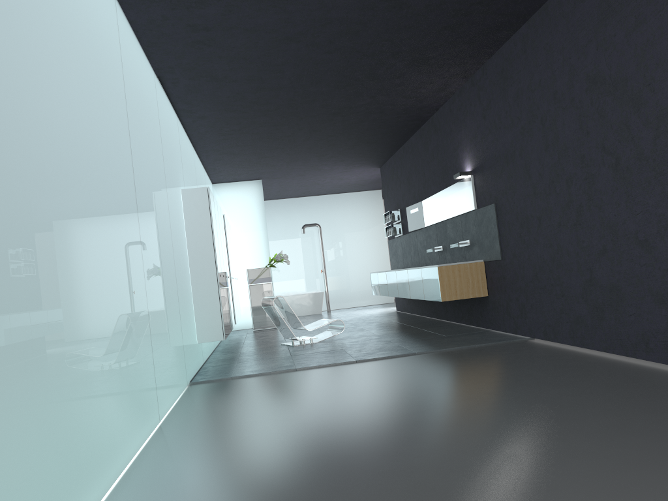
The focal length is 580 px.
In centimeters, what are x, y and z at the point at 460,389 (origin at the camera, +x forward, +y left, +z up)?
(505, -110, -111)

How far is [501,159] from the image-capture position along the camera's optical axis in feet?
25.7

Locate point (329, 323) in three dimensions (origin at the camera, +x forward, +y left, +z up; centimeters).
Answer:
(992, 8, -103)

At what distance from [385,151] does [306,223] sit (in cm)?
618

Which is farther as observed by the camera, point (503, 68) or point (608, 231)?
point (503, 68)

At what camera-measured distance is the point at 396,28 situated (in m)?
6.52

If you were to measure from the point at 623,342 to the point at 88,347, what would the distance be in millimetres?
4774

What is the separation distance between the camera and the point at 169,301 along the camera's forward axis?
6271mm

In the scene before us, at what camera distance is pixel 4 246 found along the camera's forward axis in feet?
7.74

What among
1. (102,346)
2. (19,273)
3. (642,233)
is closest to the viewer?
(19,273)

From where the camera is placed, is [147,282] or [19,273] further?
[147,282]

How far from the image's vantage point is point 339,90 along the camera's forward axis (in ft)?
27.8

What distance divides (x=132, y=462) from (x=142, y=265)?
175 centimetres

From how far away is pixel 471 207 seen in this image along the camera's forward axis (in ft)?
29.6

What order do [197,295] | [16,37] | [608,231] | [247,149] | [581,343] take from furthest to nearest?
1. [247,149]
2. [197,295]
3. [581,343]
4. [608,231]
5. [16,37]

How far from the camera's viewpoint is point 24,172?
265 cm

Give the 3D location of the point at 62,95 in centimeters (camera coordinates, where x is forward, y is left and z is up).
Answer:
(334, 156, 97)

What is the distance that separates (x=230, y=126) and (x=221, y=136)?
0.58 m

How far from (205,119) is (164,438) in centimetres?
592

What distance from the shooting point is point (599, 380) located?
4.80 m

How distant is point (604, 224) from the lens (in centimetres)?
567

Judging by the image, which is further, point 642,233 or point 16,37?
point 642,233

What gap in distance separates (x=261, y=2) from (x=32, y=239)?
3835mm
